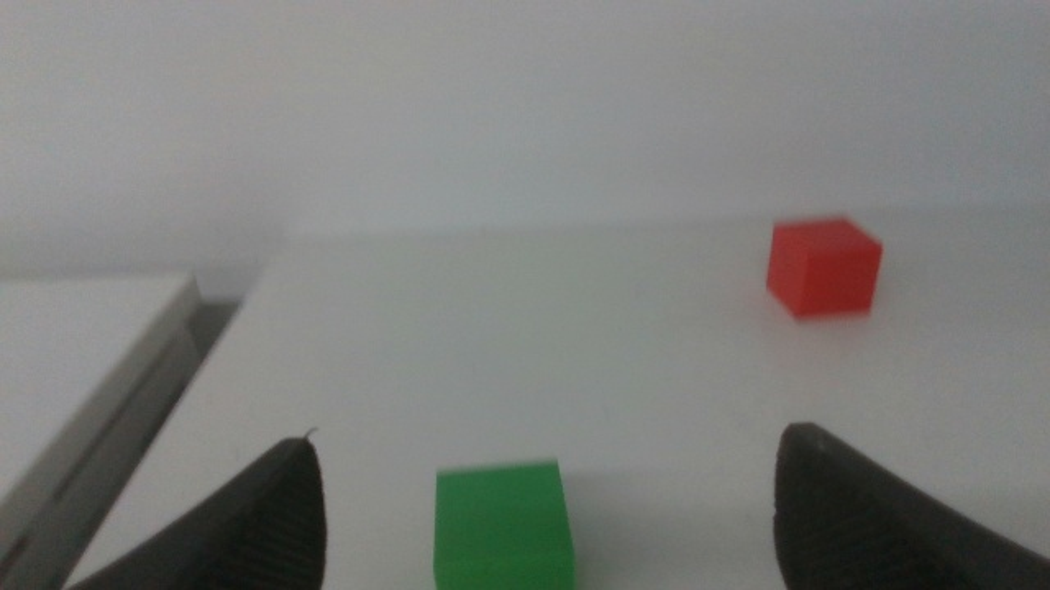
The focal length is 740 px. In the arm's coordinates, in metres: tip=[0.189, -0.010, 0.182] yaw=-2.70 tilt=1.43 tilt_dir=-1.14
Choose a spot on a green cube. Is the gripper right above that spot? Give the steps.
Green cube: pixel (504, 525)
Spot straight below the gripper: below the picture
Offset right in the picture ≈ -0.015 m
Offset up in the picture ≈ 0.104 m
Picture right, in the arm's axes = (cos(yaw), sin(yaw)) = (cos(-2.70), sin(-2.70)) = (-0.904, -0.427)
Picture up, in the arm's axes = (-sin(yaw), cos(yaw)) = (0.427, -0.904)
Move = offset right × picture right + offset up × picture up = -0.015 × (-0.904, -0.427) + 0.104 × (0.427, -0.904) = (0.058, -0.088) m
New position = tip + move = (0.189, -0.010) + (0.058, -0.088) = (0.247, -0.098) m
Distance to move = √(0.058² + (-0.088)²) = 0.105 m
Lined up (within 0.02 m)? 0.105 ≥ 0.02, so no
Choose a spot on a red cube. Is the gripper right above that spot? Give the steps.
Red cube: pixel (824, 267)
Spot straight below the gripper: below the picture
Offset right in the picture ≈ 0.183 m
Offset up in the picture ≈ 0.320 m
Picture right, in the arm's axes = (cos(yaw), sin(yaw)) = (cos(-2.70), sin(-2.70)) = (-0.904, -0.427)
Picture up, in the arm's axes = (-sin(yaw), cos(yaw)) = (0.427, -0.904)
Move = offset right × picture right + offset up × picture up = 0.183 × (-0.904, -0.427) + 0.320 × (0.427, -0.904) = (-0.029, -0.367) m
New position = tip + move = (0.189, -0.010) + (-0.029, -0.367) = (0.160, -0.377) m
Distance to move = √((-0.029)² + (-0.367)²) = 0.368 m
Lined up (within 0.02 m)? 0.368 ≥ 0.02, so no
